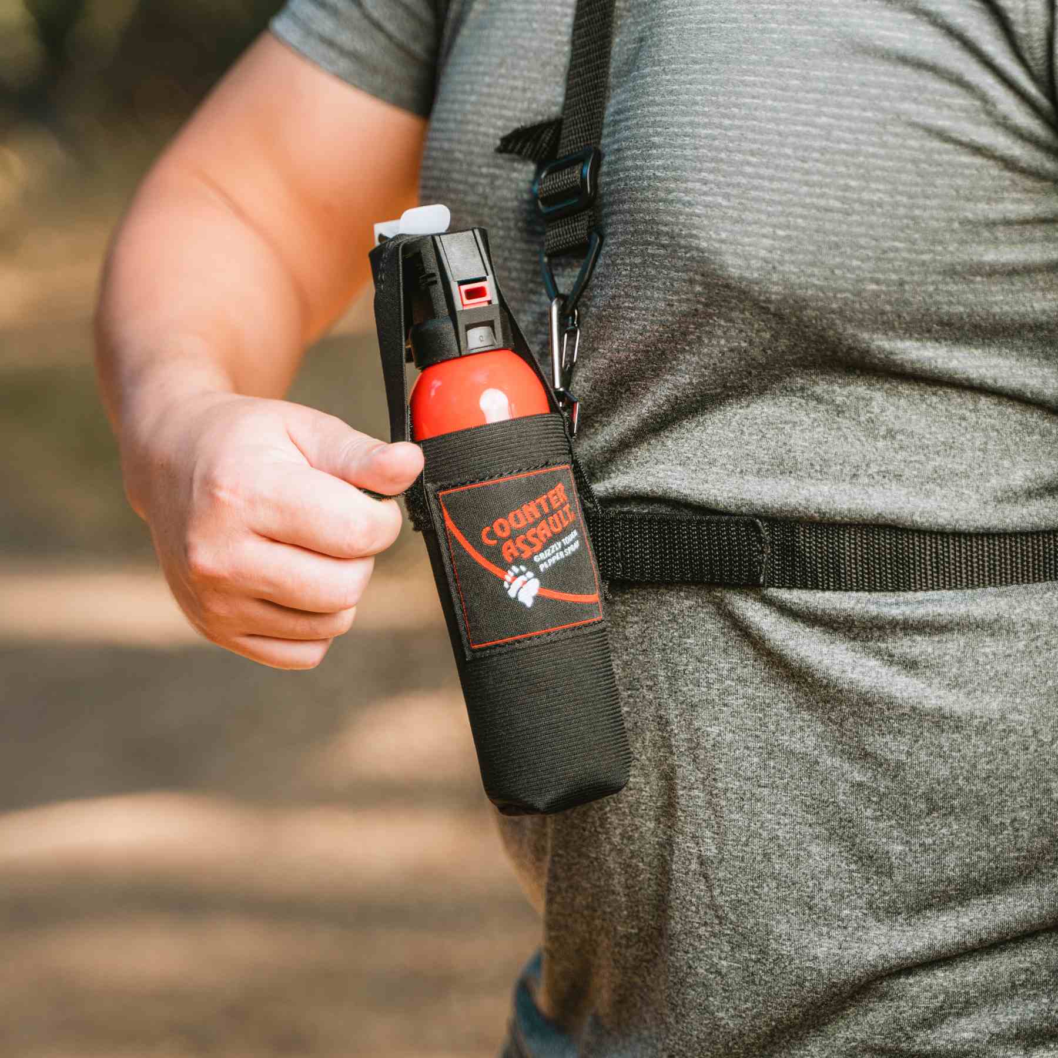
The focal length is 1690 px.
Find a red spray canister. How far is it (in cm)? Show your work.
Position in the image: (502, 526)
Endpoints: (427, 234), (571, 805)
Size in the image = sqrt((571 - 427)**2 + (805 - 234)**2) = 589 px
Physical size ~ 22.2 cm
Distance from the camera = focal length * physical size / size in the image = 1690 * 22.2 / 589 = 63.7 cm
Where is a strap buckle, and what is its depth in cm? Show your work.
Position in the image: (568, 184)
Endpoints: (539, 213), (600, 150)
Size in the image = sqrt((600 - 539)**2 + (213 - 150)**2) = 88 px
Physical size ~ 3.4 cm
Distance from the camera = focal length * physical size / size in the image = 1690 * 3.4 / 88 = 65.3 cm
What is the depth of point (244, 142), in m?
0.806
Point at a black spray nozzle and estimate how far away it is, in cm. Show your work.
Position in the image: (452, 297)
Endpoints: (444, 234), (458, 355)
Size in the image = sqrt((458 - 444)**2 + (355 - 234)**2) = 122 px
Physical size ~ 4.6 cm
Distance from the camera = focal length * physical size / size in the image = 1690 * 4.6 / 122 = 63.7 cm
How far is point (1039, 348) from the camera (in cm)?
64.4
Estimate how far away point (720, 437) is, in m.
0.667
